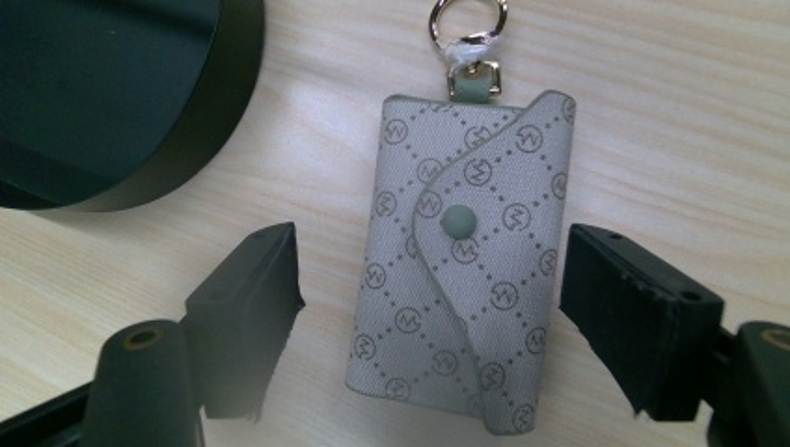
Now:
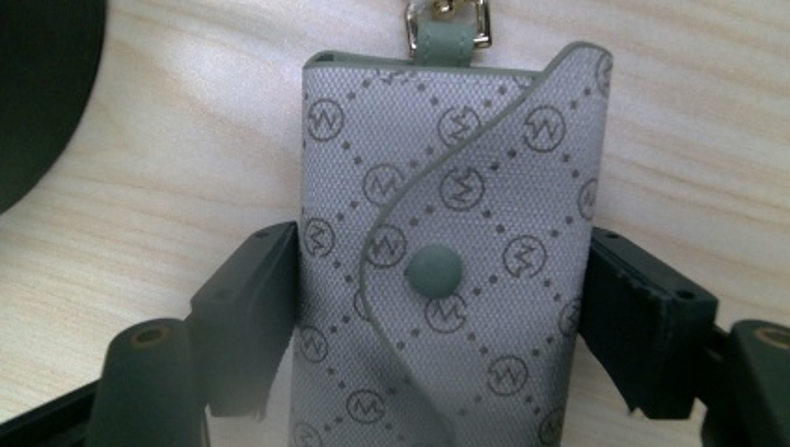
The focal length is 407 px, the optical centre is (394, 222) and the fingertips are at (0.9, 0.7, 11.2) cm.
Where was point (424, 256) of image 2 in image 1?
[452, 212]
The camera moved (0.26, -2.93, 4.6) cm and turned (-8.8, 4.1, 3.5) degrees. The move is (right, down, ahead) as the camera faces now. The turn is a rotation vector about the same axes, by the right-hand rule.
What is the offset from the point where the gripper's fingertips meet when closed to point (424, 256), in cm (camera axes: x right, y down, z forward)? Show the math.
Match in image 1: (452, 212)
Lens distortion: small
With the camera's turn undone = (452, 212) rotated by (8.8, -4.1, -3.5) degrees = (421, 146)
Disparity in y = 146 − 256 = -110 px
Pixels from centre = 146 − 222 = -76 px
Depth = (focal length × move down − pixels from centre × move ahead) ÷ disparity = (407 × (-2.93) − (-76) × 4.6) ÷ (-110) = (-1192.51 − (-349.6)) ÷ (-110) = -842.91 ÷ (-110) = 7.7 cm
Right of the camera = (x − centre x) × depth ÷ focal length = (424 − 394) × 7.7 ÷ 407 = 0.6 cm
Down from the camera = (y − centre y) × depth ÷ focal length = (256 − 222) × 7.7 ÷ 407 = 0.6 cm
Offset = (right, down, depth) − fingertips = (0.6, 0.6, 7.7) − (0.9, 0.7, 11.2) = (-0.3, -0.1, -3.5) cm
Is that point where the fingertips would close? maybe
